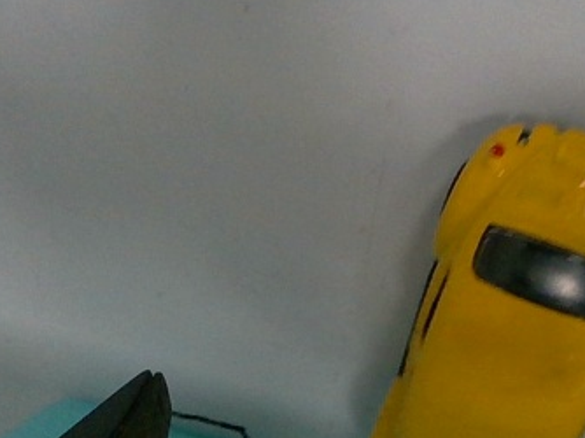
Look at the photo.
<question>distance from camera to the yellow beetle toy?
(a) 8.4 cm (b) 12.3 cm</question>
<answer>(b) 12.3 cm</answer>
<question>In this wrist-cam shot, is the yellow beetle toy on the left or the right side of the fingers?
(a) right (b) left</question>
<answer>(a) right</answer>
